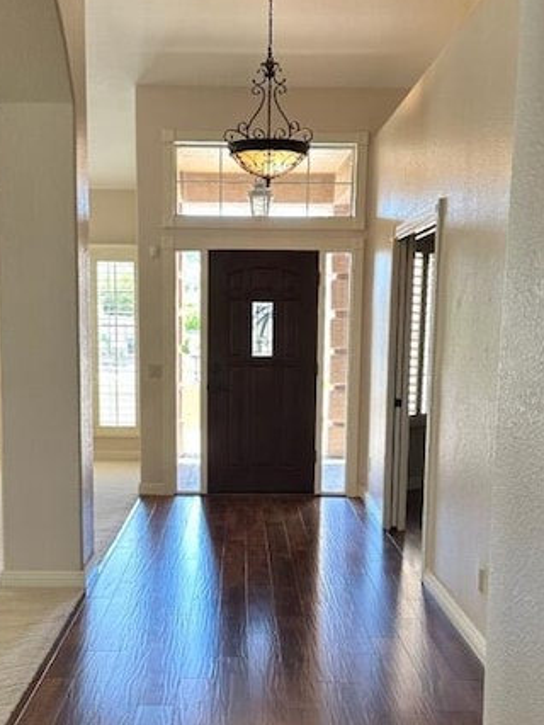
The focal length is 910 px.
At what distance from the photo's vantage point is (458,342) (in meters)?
4.60

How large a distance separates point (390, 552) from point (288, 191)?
339 cm

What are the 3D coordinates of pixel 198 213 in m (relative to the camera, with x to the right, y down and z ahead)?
(-0.62, -1.22, 7.81)

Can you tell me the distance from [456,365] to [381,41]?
3.23 meters

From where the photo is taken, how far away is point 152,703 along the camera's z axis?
131 inches

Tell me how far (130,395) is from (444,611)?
243 inches

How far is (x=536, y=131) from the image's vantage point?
180 cm

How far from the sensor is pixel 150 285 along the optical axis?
7.70 meters

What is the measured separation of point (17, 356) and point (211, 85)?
12.4ft

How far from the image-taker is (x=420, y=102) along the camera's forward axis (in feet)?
19.1

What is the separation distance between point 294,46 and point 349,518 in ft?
11.5

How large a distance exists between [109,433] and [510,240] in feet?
28.0

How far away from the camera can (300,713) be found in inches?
128

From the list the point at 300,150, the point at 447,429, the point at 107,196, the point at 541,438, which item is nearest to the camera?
the point at 541,438

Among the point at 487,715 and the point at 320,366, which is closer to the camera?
the point at 487,715

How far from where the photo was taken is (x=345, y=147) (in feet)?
25.7

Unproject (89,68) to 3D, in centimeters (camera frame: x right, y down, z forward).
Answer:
(-144, -226, 744)

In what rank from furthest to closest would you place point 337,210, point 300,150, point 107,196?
point 107,196, point 337,210, point 300,150

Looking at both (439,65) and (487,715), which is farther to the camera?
(439,65)

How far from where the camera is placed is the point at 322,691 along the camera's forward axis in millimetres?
3486

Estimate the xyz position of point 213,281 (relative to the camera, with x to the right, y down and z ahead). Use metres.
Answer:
(-0.50, -0.66, 7.81)

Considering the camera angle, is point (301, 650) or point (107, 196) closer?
point (301, 650)

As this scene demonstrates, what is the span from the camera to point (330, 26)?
6621 millimetres
